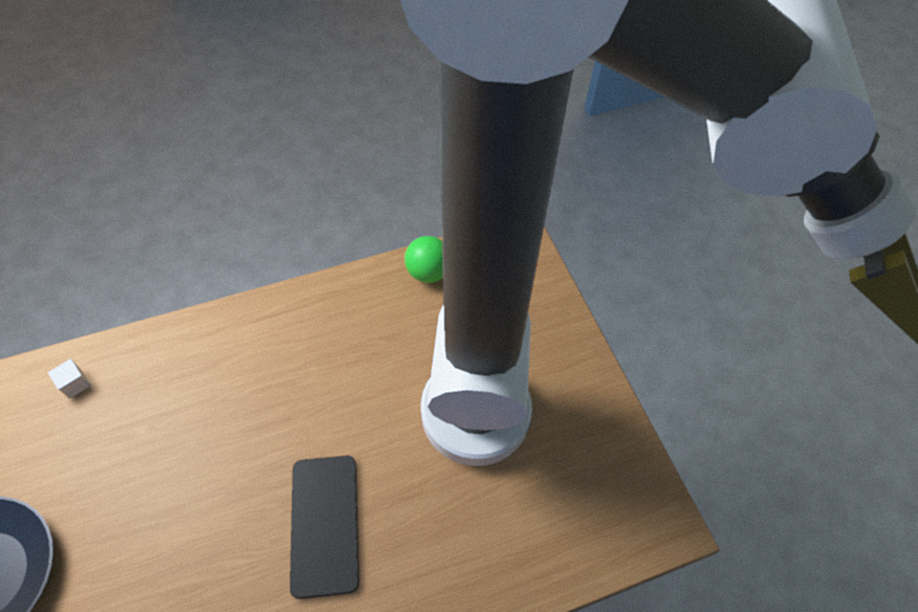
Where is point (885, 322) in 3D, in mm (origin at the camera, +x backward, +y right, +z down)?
(-1916, 1206, 47)

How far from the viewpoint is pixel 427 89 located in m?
2.381

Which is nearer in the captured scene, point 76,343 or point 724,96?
point 724,96

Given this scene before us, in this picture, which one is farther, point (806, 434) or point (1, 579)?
point (806, 434)

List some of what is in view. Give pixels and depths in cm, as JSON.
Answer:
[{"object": "cube", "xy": [69, 379], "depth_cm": 86.4}, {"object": "ball", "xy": [425, 259], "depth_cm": 93.6}]

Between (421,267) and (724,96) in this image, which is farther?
(421,267)

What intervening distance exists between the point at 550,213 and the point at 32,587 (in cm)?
165.7

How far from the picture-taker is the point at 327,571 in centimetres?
77.0

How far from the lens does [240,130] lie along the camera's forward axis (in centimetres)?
225.8

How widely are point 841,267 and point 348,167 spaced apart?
60.52 inches

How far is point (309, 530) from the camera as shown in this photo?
794 millimetres

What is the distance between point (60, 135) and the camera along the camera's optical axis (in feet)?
7.317

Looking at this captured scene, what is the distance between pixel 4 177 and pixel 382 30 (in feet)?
4.495

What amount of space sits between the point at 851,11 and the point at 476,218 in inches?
113.33

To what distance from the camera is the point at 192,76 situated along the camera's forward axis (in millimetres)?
2390

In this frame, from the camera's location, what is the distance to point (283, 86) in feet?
7.787

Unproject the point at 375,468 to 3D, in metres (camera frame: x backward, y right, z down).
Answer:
(-0.843, -0.104, 0.201)

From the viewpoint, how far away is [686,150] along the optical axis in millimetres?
2251
